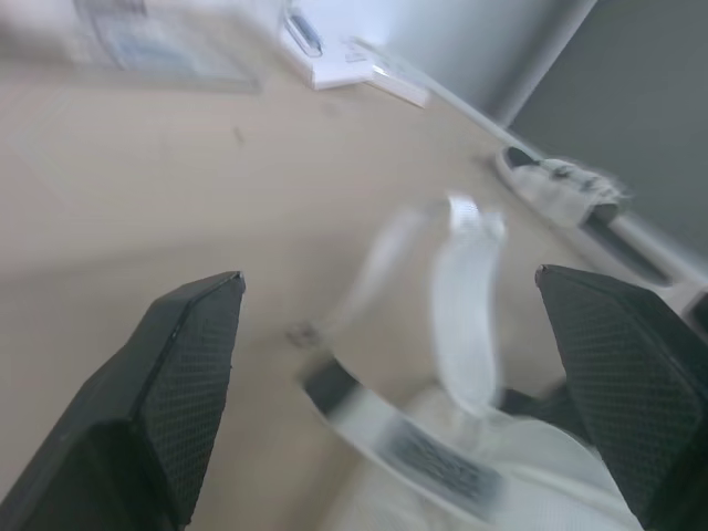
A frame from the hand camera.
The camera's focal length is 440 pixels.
[request] Find the distance between pixel column 672, row 428 and the camera.
(1) 1.9 centimeters
(2) 3.4 centimeters
(3) 6.1 centimeters
[reply] 3
[request] Find the distance between pixel column 584, row 332 and the camera.
(1) 8.4 centimeters
(2) 2.2 centimeters
(3) 1.2 centimeters
(4) 4.3 centimeters
[reply] 1
[request] Find the distance between pixel column 117, row 363 and the camera.
(1) 6.3 centimeters
(2) 3.2 centimeters
[reply] 1
[request] Find the distance between pixel column 571, row 360 and the camera.
(1) 1.4 centimeters
(2) 2.5 centimeters
(3) 8.9 centimeters
(4) 4.8 centimeters
[reply] 3
